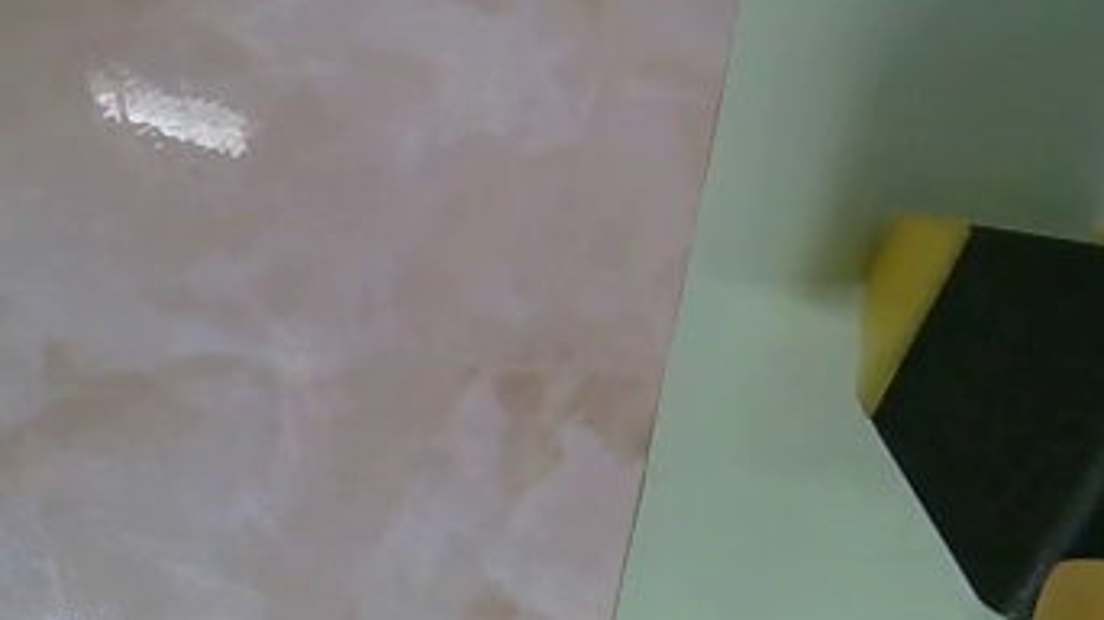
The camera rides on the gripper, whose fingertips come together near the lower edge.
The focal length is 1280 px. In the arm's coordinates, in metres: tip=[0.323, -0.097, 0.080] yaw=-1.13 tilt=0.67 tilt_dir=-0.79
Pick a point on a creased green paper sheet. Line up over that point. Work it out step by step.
Creased green paper sheet: at (999, 24)
Spot straight below the gripper: (51, 327)
Gap right in the image: about 0.186 m
Gap up in the image: about 0.021 m
Image right, in the arm's axes = (cos(yaw), sin(yaw)) = (cos(-1.13), sin(-1.13)) = (0.427, -0.904)
Image up, in the arm's axes = (-sin(yaw), cos(yaw)) = (0.904, 0.427)
Move = gap right * image right + gap up * image up = 0.186 * (0.427, -0.904) + 0.021 * (0.904, 0.427) = (0.098, -0.159) m
Target = tip + move = (0.323, -0.097) + (0.098, -0.159) = (0.421, -0.256) m
Distance to move = sqrt(0.098^2 + (-0.159)^2) = 0.187 m
Lined up to begin with (within 0.02 m)? 0.187 >= 0.02, so no
